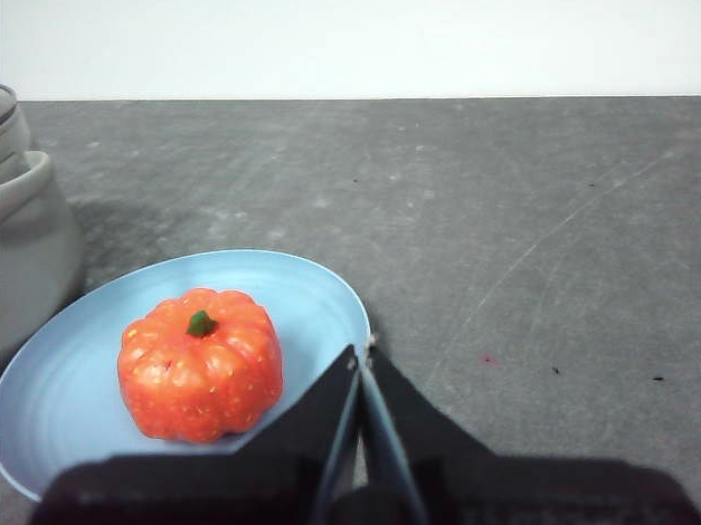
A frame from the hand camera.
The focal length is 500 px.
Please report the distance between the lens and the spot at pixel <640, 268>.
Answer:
34.9 cm
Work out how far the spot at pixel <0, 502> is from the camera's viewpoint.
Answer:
24.2 cm
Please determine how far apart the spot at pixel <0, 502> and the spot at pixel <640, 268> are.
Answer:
39.9 cm
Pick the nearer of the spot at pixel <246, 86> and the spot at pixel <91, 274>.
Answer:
The spot at pixel <91, 274>
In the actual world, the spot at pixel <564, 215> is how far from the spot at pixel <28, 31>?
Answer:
85.1 cm
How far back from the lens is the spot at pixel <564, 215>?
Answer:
41.7 cm
